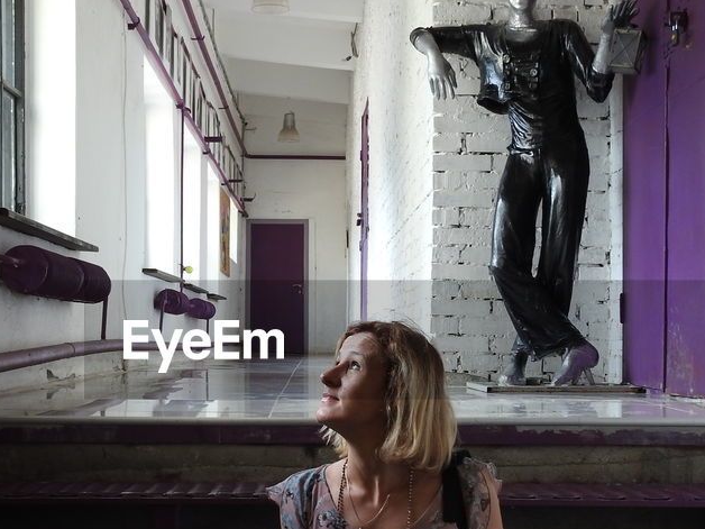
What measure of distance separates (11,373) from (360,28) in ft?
24.7

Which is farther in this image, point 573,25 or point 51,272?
point 573,25

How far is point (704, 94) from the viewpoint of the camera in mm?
3561

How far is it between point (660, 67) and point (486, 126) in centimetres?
100

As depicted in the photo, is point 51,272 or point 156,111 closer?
point 51,272

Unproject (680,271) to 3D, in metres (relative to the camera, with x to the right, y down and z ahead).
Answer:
(1.33, 0.03, 3.79)

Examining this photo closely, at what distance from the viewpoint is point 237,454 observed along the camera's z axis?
2445 millimetres

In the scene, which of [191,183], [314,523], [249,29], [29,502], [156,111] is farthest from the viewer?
[249,29]

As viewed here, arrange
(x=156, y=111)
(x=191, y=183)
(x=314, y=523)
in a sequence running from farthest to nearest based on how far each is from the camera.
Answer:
(x=191, y=183)
(x=156, y=111)
(x=314, y=523)

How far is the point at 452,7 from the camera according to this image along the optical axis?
487cm

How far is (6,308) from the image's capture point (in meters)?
3.50

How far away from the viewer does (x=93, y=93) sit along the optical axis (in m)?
4.85

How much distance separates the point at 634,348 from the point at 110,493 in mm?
2877

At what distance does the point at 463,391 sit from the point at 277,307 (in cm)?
1123

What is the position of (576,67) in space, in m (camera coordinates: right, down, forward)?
(0.98, -0.86, 4.16)

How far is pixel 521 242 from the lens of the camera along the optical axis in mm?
4139

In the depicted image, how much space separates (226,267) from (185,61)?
445 centimetres

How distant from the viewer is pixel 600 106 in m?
4.81

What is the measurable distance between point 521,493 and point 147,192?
5.47 metres

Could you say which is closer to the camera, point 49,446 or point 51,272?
point 49,446

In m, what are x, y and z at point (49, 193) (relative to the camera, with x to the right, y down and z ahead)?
(-1.48, -0.34, 4.41)

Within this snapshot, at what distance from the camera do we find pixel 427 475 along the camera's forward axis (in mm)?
1510

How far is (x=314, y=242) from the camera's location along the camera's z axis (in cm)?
1523
